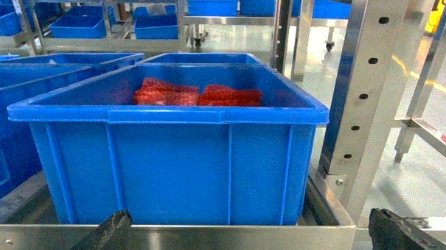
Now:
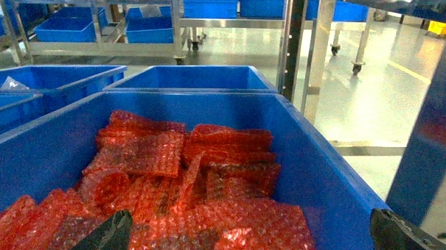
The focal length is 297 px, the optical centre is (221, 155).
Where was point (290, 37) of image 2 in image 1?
[280, 26]
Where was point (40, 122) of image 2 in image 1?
[105, 75]
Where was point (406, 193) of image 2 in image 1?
[336, 106]
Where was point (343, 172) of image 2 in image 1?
[296, 89]
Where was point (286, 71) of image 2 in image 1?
[277, 55]
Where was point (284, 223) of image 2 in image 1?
hidden
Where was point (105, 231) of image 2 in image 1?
on the gripper
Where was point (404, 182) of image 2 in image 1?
[335, 100]
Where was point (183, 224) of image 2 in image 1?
hidden
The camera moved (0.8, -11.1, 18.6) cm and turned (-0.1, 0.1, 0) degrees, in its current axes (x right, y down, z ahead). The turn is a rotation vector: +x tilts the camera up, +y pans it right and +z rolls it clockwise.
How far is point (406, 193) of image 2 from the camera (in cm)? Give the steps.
In image 1: (336, 106)
Lens distortion: small
With the camera's turn undone = (336, 106) rotated by (0.1, -0.1, 0) degrees = (335, 106)
Shift in y = 106 - 193 = -87 px
Pixels from centre = 106 - 155 = -49 px
Depth = (focal length · move down - pixels from centre · move ahead) / shift = (297 · (-11.1) - (-49) · 18.6) / (-87) = (-3296.7 - (-911.4)) / (-87) = -2385.3 / (-87) = 27.4 cm
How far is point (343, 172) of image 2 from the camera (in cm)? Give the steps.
In image 1: (296, 89)
Lens distortion: small
With the camera's turn undone = (296, 89) rotated by (0.1, -0.1, 0) degrees = (295, 88)
Shift in y = 88 - 172 = -84 px
Pixels from centre = 88 - 155 = -67 px
Depth = (focal length · move down - pixels from centre · move ahead) / shift = (297 · (-11.1) - (-67) · 18.6) / (-84) = (-3296.7 - (-1246.2)) / (-84) = -2050.5 / (-84) = 24.4 cm
